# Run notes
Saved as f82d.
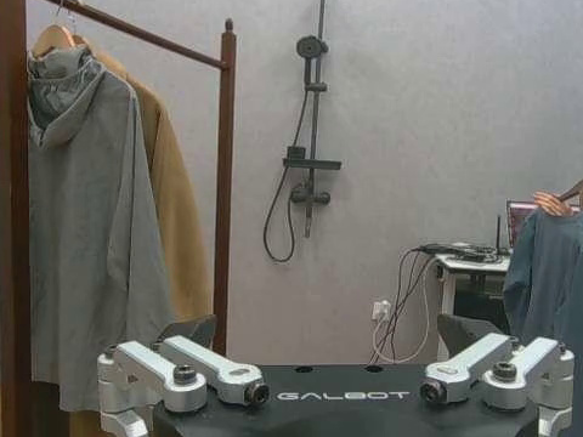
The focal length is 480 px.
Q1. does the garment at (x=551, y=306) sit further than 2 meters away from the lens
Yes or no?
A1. No

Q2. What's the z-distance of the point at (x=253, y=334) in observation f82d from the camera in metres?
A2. 2.43

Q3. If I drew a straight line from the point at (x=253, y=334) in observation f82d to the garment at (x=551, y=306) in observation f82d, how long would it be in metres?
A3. 1.52

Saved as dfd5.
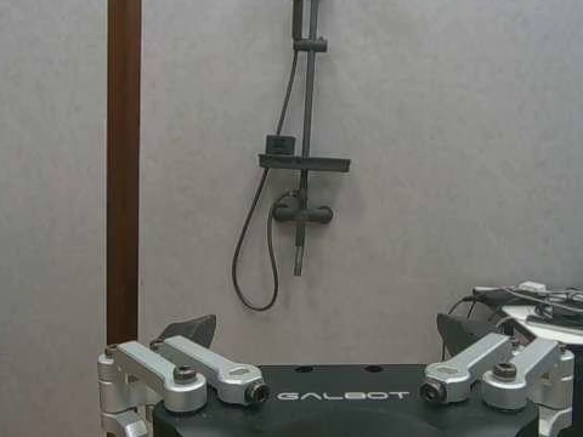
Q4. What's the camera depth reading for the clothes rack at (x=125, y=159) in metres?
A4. 0.75

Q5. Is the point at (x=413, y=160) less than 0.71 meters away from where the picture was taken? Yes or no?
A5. No

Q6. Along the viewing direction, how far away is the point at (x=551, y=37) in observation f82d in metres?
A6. 2.18

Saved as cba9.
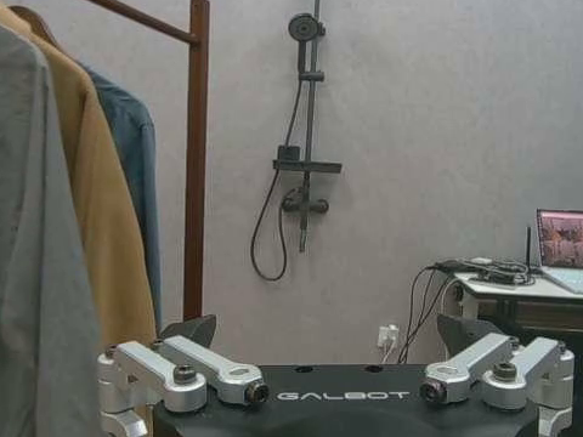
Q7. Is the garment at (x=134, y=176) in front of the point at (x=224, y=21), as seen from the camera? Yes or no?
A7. Yes

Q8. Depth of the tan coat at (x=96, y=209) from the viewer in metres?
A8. 0.63

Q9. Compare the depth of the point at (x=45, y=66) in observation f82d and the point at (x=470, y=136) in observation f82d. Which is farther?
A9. point at (x=470, y=136) in observation f82d

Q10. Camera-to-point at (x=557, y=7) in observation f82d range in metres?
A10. 2.16

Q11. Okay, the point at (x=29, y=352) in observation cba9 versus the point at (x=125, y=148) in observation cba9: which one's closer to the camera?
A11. point at (x=29, y=352) in observation cba9

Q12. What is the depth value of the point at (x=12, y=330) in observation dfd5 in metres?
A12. 1.64

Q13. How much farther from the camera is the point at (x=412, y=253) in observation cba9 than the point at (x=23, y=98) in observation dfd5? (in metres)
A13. 0.44

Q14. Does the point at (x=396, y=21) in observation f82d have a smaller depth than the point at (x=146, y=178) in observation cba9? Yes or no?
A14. No

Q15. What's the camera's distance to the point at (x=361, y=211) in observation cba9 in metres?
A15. 1.99

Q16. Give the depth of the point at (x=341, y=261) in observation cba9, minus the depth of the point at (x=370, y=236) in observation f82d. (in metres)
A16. -0.32

